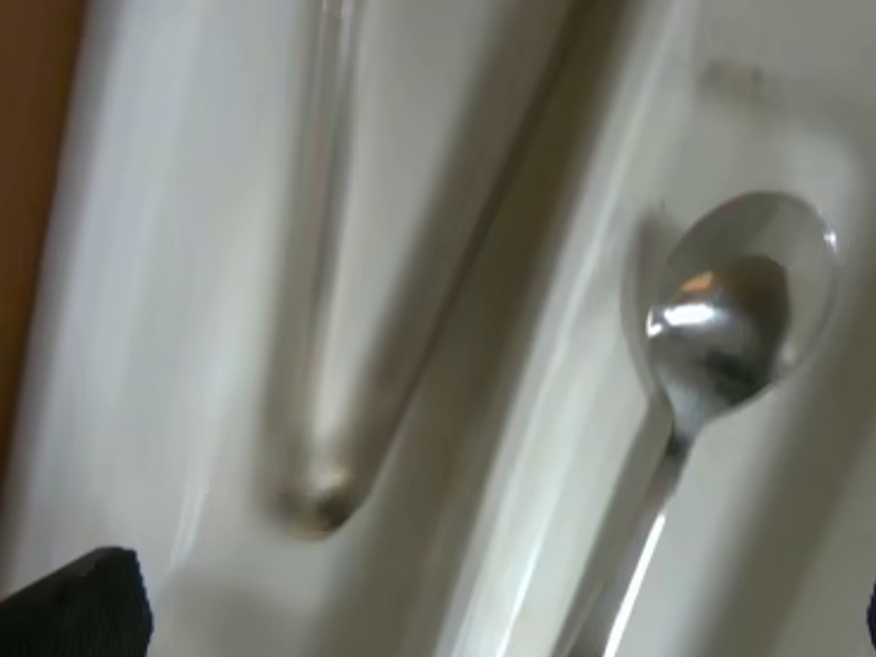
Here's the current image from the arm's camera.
What's the approach distance from the fingertips to the shiny metal spoon in cm? Roughly 11.4 centimeters.
Which direction and how far sideways to align the fingertips with the shiny metal spoon in cm? Roughly 6.1 centimeters to the right for the shiny metal spoon.
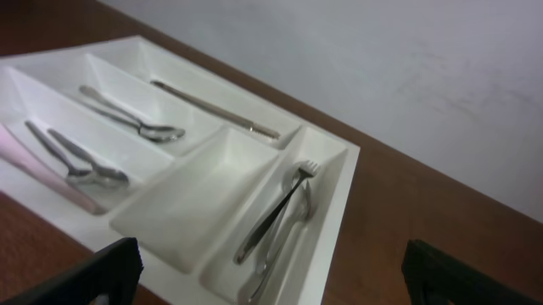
What's the approach distance from the fingertips to the shiny metal spoon @ (80, 176) in cm? Roughly 17.3 centimeters.
Which direction and how far sideways to align the fingertips with the shiny metal spoon @ (80, 176) in cm? Roughly 19.7 centimeters to the left for the shiny metal spoon @ (80, 176).
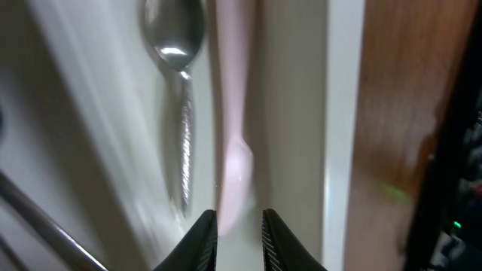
What's the approach distance from the fingertips to the shiny metal spoon in cm? Roughly 6.2 centimeters.
Which direction and how far sideways to align the fingertips with the shiny metal spoon in cm? Roughly 3.3 centimeters to the left for the shiny metal spoon.
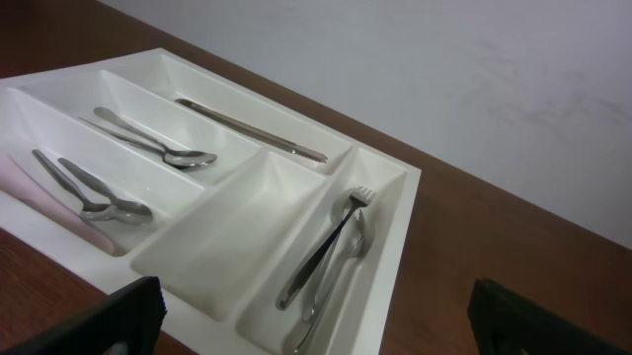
What's the approach distance from the fingertips to the shiny metal spoon @ (196, 157) in cm? Roughly 26.7 centimeters.
Which direction and how far sideways to align the fingertips with the fork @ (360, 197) in cm? Roughly 5.6 centimeters to the right for the fork.
